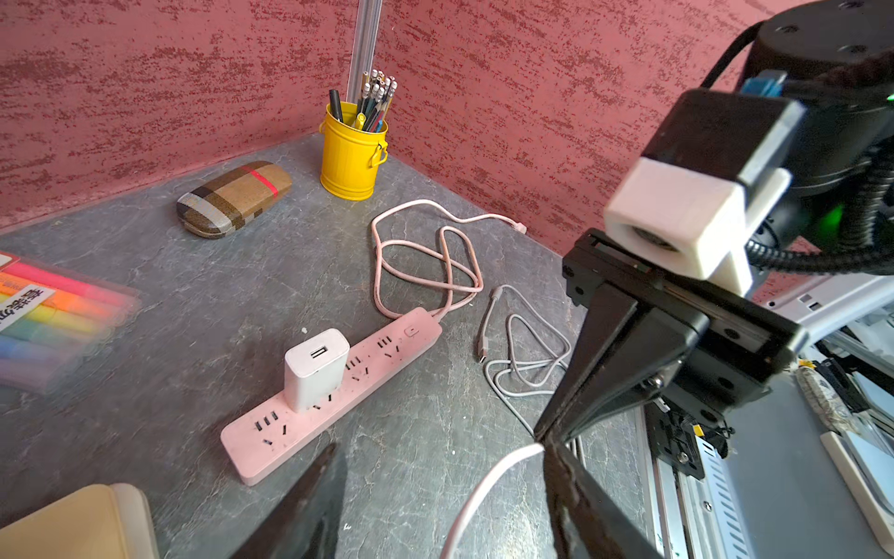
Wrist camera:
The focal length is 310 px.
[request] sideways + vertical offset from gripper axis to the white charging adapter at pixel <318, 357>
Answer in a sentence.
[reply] Shift 9.7 cm left and 7.5 cm down.
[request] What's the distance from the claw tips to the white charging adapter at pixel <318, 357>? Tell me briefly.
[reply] 17.8 cm.
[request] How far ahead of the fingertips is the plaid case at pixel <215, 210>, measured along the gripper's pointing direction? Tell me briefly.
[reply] 30.8 cm.
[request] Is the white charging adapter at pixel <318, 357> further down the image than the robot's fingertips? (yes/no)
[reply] No.
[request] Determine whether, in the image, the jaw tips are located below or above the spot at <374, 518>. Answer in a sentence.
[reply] In the image, the jaw tips are above the spot at <374, 518>.
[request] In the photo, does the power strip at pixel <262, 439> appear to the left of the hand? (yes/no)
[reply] Yes
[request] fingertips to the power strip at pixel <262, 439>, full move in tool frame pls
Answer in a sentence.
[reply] Shift 14.2 cm left, 13.0 cm down and 10.4 cm forward.
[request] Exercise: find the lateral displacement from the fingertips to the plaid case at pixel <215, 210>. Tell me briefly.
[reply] About 27.4 cm left.
